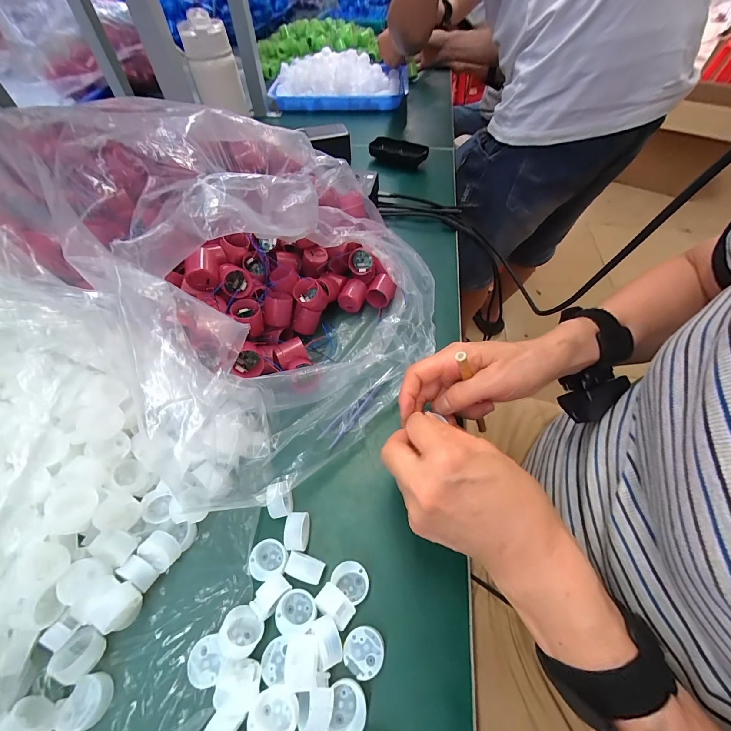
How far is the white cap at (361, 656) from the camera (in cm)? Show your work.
Edges: (363, 625), (363, 681)
Physical size ≈ 3.7 cm
Size in the image = 681 - 625 = 56 px
Focal length ≈ 330 px
Depth = focal length × physical size / size in the image = 330 × 3.7 / 56 = 21.8 cm
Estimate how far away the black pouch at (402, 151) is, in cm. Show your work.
Edges: (368, 147), (426, 159)
Physical size ≈ 10.9 cm
Size in the image = √((426 - 368)² + (159 - 147)²) = 59 px
Depth = focal length × physical size / size in the image = 330 × 10.9 / 59 = 61.0 cm
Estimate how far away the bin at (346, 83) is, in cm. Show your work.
Edges: (271, 85), (408, 84)
Physical size ≈ 33.4 cm
Size in the image = √((408 - 271)² + (85 - 84)²) = 137 px
Depth = focal length × physical size / size in the image = 330 × 33.4 / 137 = 80.5 cm
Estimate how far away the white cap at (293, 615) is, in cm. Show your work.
Edges: (294, 588), (294, 635)
Physical size ≈ 3.2 cm
Size in the image = 635 - 588 = 47 px
Depth = focal length × physical size / size in the image = 330 × 3.2 / 47 = 22.5 cm
